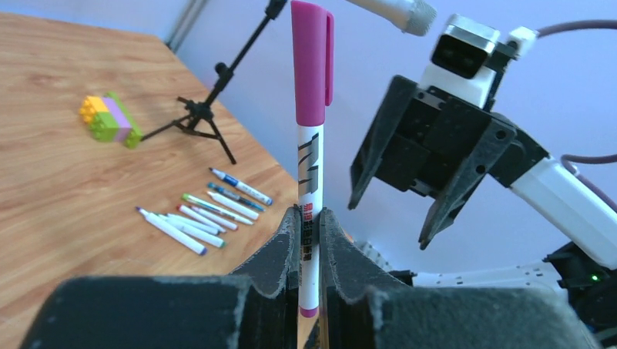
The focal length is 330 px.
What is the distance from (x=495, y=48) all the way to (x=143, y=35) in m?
0.78

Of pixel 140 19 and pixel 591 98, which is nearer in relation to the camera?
pixel 591 98

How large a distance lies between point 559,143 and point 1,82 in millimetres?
936

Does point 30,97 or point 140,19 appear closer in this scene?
point 30,97

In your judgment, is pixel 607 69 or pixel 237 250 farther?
pixel 607 69

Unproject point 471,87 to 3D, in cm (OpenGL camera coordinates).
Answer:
(14.5, 7.7, -29.3)

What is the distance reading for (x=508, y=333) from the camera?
0.03 metres

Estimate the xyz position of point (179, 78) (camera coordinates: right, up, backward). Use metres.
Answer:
(-0.296, 0.219, -0.767)

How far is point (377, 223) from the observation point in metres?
0.82

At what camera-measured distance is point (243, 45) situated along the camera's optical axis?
83.2cm

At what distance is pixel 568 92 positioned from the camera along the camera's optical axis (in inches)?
24.62

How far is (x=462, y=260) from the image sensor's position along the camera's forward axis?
77.0cm

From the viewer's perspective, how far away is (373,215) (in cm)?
81.5

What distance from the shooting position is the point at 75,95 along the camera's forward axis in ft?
1.71

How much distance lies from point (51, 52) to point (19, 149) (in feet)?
0.78

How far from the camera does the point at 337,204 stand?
837mm

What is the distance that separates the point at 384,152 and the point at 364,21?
0.51 meters

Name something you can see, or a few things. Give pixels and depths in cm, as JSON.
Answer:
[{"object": "capped pink pen", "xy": [309, 162], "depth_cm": 12.9}]
